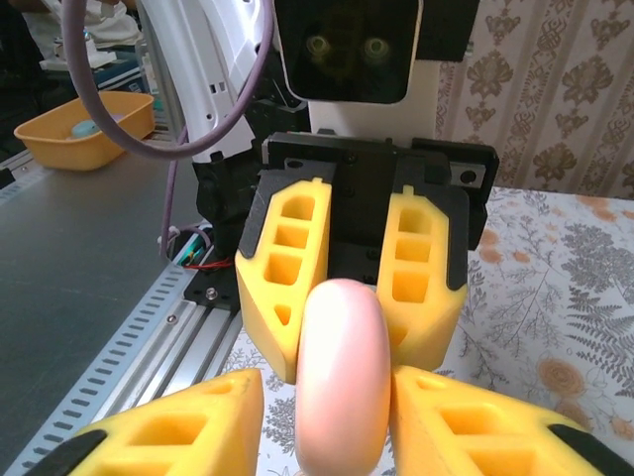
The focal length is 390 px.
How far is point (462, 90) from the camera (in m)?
0.633
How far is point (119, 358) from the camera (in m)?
0.388
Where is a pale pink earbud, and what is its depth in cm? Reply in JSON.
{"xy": [342, 412], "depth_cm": 7.7}
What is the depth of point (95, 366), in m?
0.381
